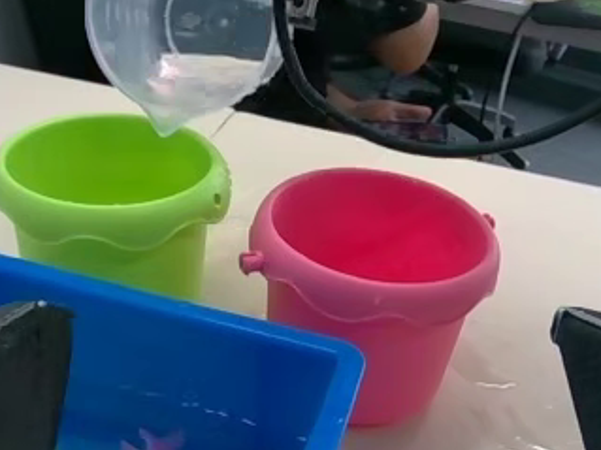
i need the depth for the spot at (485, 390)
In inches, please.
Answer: around 15.3 inches
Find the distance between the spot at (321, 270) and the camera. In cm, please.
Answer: around 28.9 centimetres
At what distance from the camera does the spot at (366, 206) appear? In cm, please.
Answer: around 36.5 centimetres
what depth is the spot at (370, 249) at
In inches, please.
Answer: around 14.7 inches
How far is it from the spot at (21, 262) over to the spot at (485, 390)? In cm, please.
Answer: around 24.1 centimetres
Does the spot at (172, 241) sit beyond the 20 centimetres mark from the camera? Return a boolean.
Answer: true
